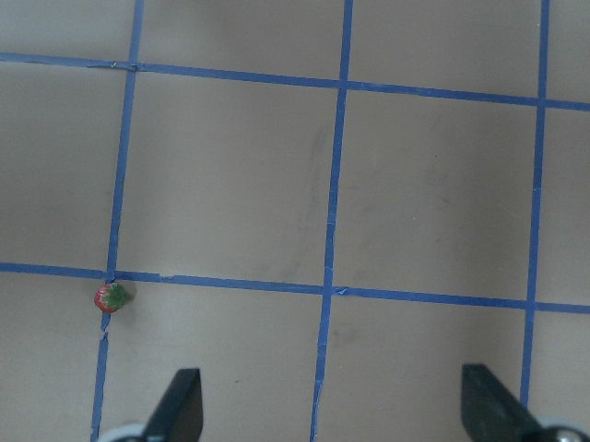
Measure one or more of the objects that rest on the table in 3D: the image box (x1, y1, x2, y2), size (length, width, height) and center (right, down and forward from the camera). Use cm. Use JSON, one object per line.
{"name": "red strawberry", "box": [94, 283, 130, 313], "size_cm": [2.9, 2.8, 3.0], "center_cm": [-19.6, 8.2, 46.4]}

